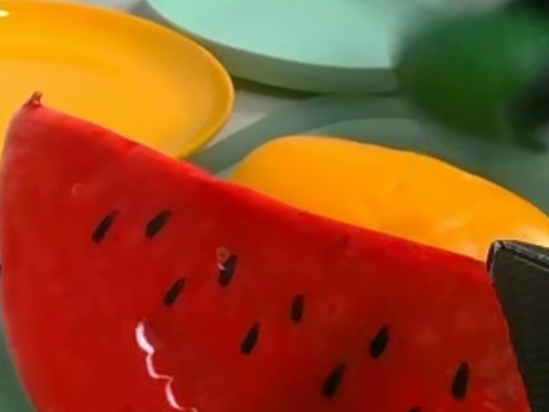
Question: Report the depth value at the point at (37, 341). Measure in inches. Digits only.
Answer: 5.8

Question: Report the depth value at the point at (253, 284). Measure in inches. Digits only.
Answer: 5.3

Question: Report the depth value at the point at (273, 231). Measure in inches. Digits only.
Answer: 5.3

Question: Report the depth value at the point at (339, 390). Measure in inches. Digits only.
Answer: 5.0

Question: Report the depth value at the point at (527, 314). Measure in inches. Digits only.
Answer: 3.8

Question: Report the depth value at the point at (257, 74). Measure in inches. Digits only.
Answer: 14.5

